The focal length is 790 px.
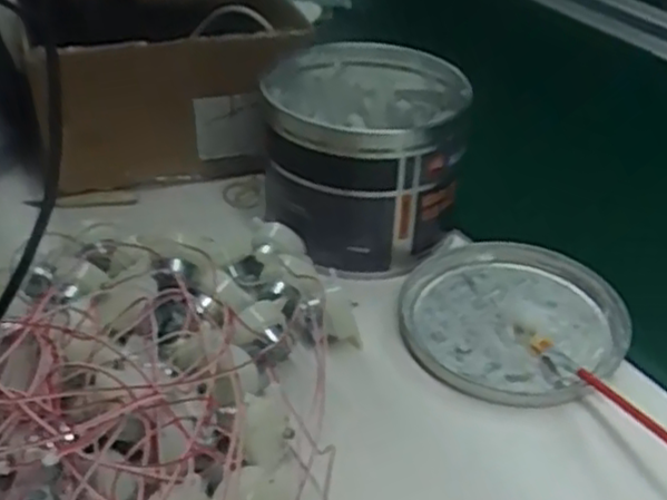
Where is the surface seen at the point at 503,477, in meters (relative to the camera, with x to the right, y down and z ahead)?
(0.079, 0.105, 0.357)

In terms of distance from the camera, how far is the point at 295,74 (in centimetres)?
51.9

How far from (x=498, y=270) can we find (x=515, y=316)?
4.8 cm

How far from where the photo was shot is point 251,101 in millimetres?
545

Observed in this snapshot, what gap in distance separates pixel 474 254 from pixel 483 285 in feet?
0.080

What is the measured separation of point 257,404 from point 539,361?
0.163 m

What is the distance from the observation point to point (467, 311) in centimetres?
46.4

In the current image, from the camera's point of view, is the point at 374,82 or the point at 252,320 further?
the point at 374,82

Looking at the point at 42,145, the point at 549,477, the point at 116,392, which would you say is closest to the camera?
the point at 116,392

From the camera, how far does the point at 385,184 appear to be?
44.8cm

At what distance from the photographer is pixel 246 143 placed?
22.72 inches

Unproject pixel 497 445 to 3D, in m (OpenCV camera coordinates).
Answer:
(0.079, 0.094, 0.373)

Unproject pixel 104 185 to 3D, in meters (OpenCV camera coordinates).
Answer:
(-0.151, -0.042, 0.533)

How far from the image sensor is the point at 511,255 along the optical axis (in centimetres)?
50.1

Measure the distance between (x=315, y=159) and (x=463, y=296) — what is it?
4.83 inches

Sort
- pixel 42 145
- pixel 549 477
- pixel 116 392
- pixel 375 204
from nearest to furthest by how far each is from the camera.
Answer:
pixel 116 392
pixel 549 477
pixel 375 204
pixel 42 145

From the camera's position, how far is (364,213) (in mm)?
462

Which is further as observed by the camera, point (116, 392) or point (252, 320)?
point (252, 320)

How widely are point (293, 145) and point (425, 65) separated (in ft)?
0.391

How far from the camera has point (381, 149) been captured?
431mm

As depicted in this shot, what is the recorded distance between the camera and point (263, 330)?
0.408 meters

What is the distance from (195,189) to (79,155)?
8.2 centimetres
